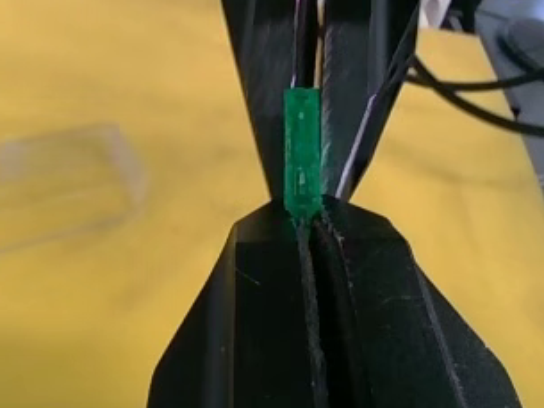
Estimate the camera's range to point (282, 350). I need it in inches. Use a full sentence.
The range from the camera to point (282, 350) is 2.6 in.

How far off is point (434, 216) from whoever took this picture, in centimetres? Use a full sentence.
Seen from the camera, point (434, 216) lies at a depth of 34.8 cm.

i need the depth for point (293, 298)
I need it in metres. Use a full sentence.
From where the picture was taken, point (293, 298) is about 0.070 m away.

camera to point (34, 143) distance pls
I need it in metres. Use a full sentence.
Point (34, 143) is at a depth of 0.312 m.

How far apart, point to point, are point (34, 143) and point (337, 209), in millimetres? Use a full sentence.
distance from point (34, 143) to point (337, 209) is roughly 254 mm

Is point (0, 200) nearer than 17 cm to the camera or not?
no

